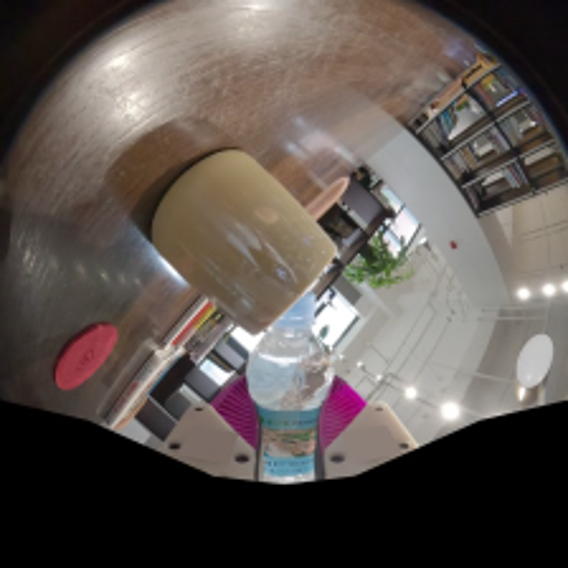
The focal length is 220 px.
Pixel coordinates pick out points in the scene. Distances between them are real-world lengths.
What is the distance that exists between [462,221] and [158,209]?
10.516 ft

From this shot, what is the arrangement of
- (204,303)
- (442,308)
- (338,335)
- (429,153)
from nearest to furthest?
1. (204,303)
2. (429,153)
3. (442,308)
4. (338,335)

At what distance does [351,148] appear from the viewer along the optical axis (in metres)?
0.407

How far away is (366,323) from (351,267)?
4643 mm

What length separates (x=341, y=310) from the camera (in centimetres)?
644.4

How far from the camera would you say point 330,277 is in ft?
5.633

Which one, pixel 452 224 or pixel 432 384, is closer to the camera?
pixel 452 224

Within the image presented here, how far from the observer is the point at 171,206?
9.6 centimetres

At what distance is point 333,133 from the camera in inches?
9.25

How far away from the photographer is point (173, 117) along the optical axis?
0.199 feet

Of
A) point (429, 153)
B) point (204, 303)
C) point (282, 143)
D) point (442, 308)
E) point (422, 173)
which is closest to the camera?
point (282, 143)

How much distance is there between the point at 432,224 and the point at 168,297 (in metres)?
3.356

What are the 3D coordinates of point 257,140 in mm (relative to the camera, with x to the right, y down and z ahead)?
(-19, -99, 131)

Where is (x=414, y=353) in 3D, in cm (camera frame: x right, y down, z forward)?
(287.5, 155.8, 412.0)

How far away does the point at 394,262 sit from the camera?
1.849 m

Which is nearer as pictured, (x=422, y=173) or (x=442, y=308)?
(x=422, y=173)

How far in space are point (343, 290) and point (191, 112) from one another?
21.632 feet

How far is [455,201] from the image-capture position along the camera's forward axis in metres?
1.968

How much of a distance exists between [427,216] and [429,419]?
3088mm

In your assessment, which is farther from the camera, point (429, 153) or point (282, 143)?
point (429, 153)

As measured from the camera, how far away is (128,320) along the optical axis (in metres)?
0.174

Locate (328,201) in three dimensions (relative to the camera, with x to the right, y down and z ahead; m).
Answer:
(0.188, -0.352, 0.898)

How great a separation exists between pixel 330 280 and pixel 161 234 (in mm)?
1636
